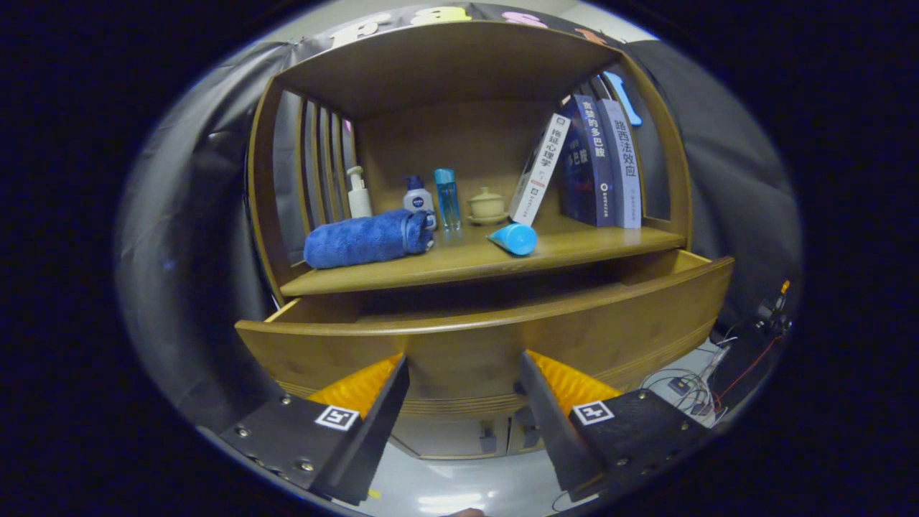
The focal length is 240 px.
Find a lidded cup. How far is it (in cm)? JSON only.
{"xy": [487, 207], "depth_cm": 43.7}
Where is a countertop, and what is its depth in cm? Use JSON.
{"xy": [610, 248], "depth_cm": 21.7}
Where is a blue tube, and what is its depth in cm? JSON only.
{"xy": [514, 238], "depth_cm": 21.9}
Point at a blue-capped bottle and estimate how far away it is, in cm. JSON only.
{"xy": [418, 198], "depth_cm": 46.0}
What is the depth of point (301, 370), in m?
0.15
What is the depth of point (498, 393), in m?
0.15
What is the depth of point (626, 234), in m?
0.26
